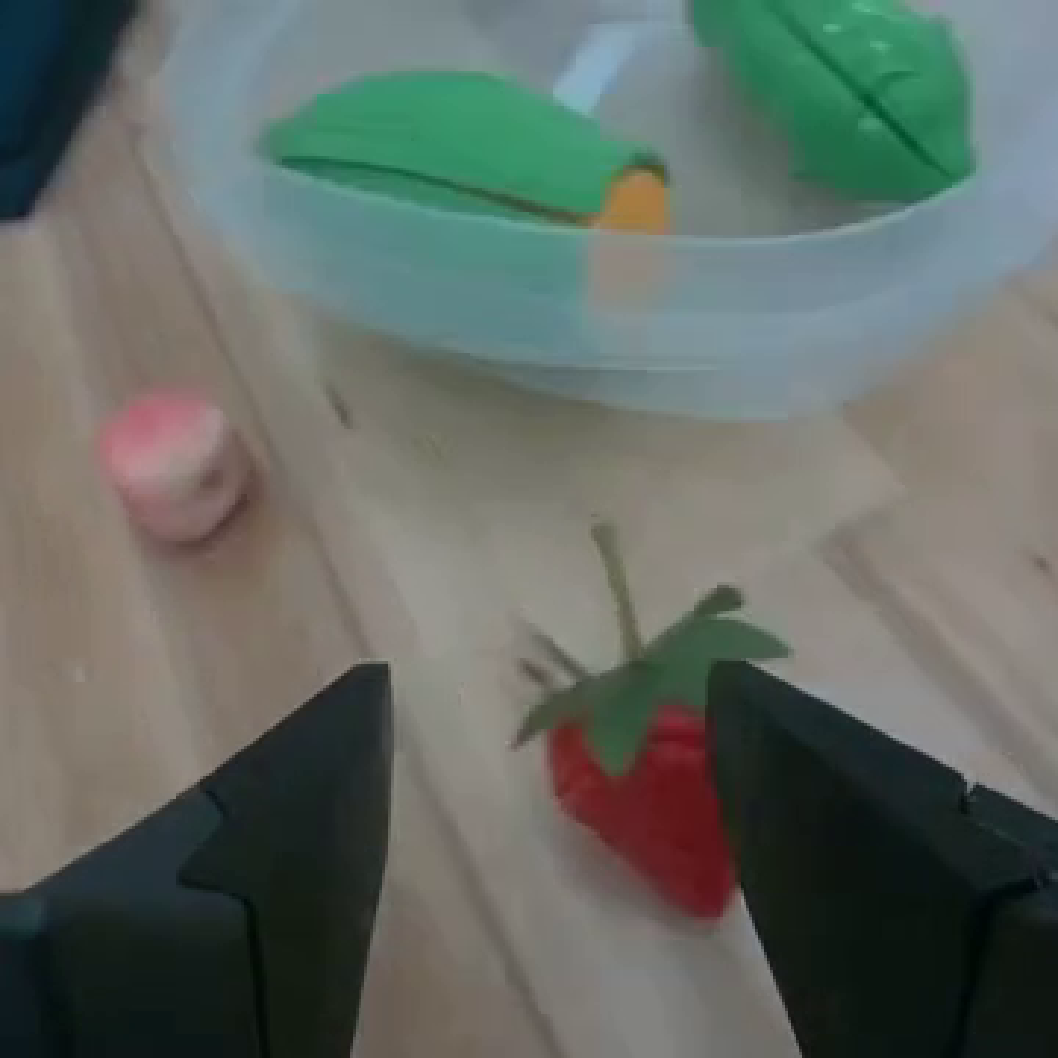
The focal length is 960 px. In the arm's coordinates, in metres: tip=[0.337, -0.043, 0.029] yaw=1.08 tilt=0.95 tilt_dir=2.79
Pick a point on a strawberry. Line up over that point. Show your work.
Strawberry: pixel (650, 771)
Going straight down, the gripper lands at: (570, 761)
Gap right in the image ≈ 0.010 m
Gap up in the image ≈ -0.002 m
Image right, in the arm's axes = (cos(yaw), sin(yaw)) = (cos(1.08), sin(1.08)) = (0.471, 0.882)
Image up, in the arm's axes = (-sin(yaw), cos(yaw)) = (-0.882, 0.471)
Move = gap right × image right + gap up × image up = 0.010 × (0.471, 0.882) + (-0.002) × (-0.882, 0.471) = (0.006, 0.008) m
Target = tip + move = (0.337, -0.043) + (0.006, 0.008) = (0.343, -0.035) m
Length of the move = √(0.006² + 0.008²) = 0.010 m
Already lined up (within 0.02 m)? 0.010 < 0.02, so yes
